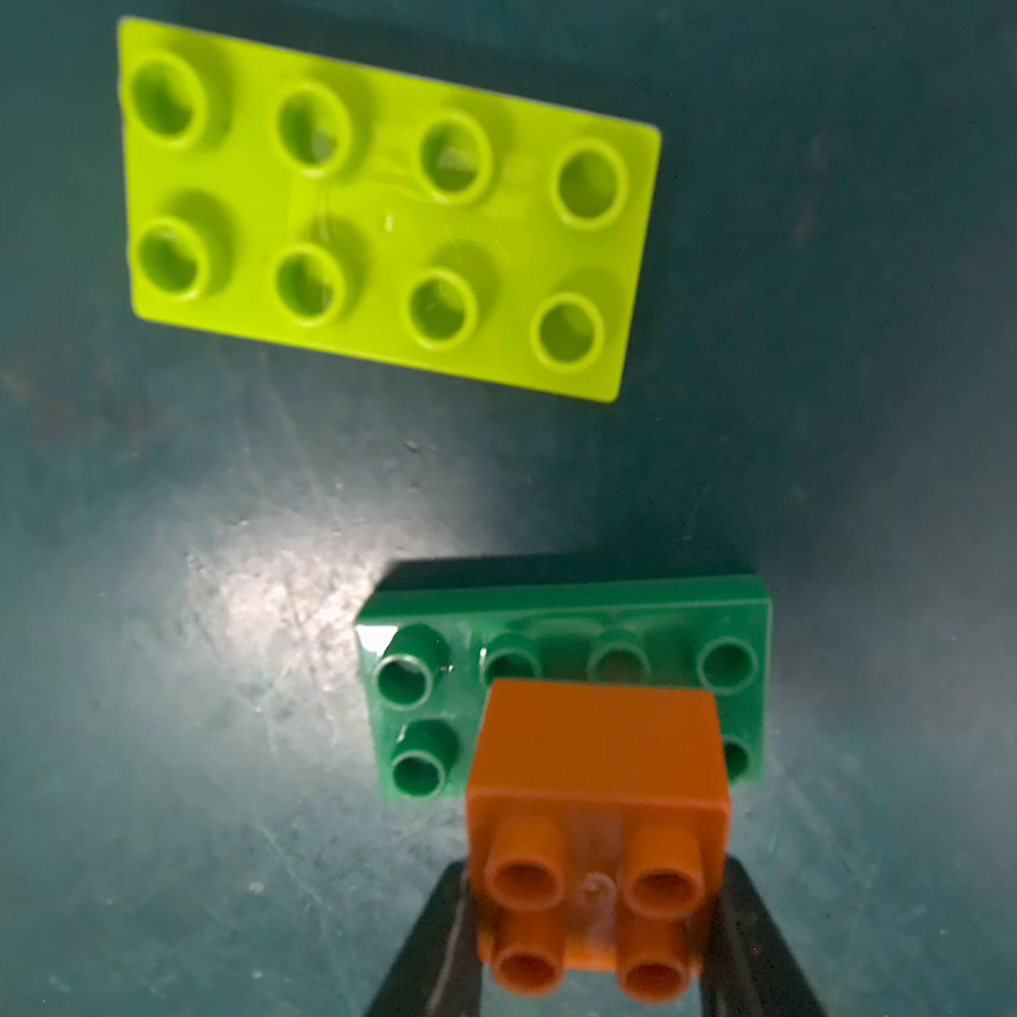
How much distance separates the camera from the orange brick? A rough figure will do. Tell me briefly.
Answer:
About 8 cm.
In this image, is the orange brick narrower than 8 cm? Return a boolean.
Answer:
True
